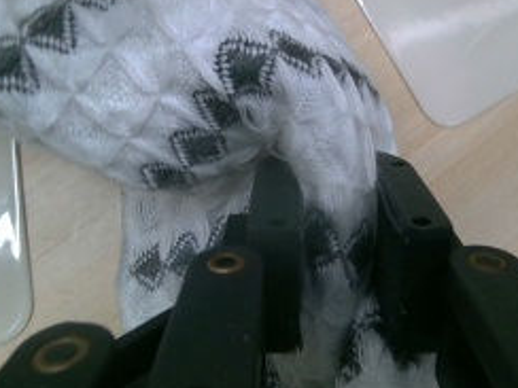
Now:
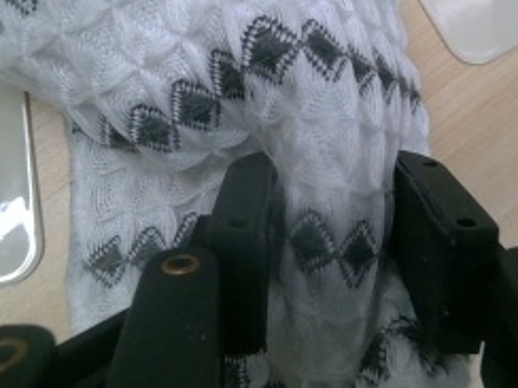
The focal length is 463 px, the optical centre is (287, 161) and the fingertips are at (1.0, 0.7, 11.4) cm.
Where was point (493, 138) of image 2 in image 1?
[465, 198]
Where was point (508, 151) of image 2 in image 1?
[479, 210]
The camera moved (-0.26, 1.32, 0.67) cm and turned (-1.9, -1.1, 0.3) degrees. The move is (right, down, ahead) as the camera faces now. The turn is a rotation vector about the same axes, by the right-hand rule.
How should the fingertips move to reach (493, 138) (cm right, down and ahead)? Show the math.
In image 1: (465, 198)
Lens distortion: small
Corrected for the turn = (465, 198) rotated by (1.9, 1.1, -0.3) degrees = (475, 182)
Shift in y = 182 - 138 = 44 px
Pixels from centre = 182 - 161 = 21 px
Depth = (focal length * move down - pixels from centre * move ahead) / shift = (463 * 1.32 - 21 * 0.67) / 44 = (611.16 - 14.07) / 44 = 597.09 / 44 = 13.6 cm
Right of the camera = (x - centre x) * depth / focal length = (493 - 287) * 13.6 / 463 = 6.1 cm
Down from the camera = (y - centre y) * depth / focal length = (138 - 161) * 13.6 / 463 = -0.7 cm
From the fingertips = (right, down, depth) - fingertips = (6.1, -0.7, 13.6) - (1.0, 0.7, 11.4) = (5.1, -1.4, 2.2) cm
Would closing now pinch that exact spot? no
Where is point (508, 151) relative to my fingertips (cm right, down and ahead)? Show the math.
In image 1: (479, 210)
Lens distortion: small
Corrected for the turn = (479, 210) rotated by (1.9, 1.1, -0.3) degrees = (489, 194)
Shift in y = 194 - 151 = 43 px
Pixels from centre = 194 - 161 = 33 px
Depth = (focal length * move down - pixels from centre * move ahead) / shift = (463 * 1.32 - 33 * 0.67) / 43 = (611.16 - 22.11) / 43 = 589.05 / 43 = 13.7 cm
Right of the camera = (x - centre x) * depth / focal length = (508 - 287) * 13.7 / 463 = 6.5 cm
Down from the camera = (y - centre y) * depth / focal length = (151 - 161) * 13.7 / 463 = -0.3 cm
From the fingertips = (right, down, depth) - fingertips = (6.5, -0.3, 13.7) - (1.0, 0.7, 11.4) = (5.5, -1.0, 2.3) cm
Would closing now pinch that exact spot? no
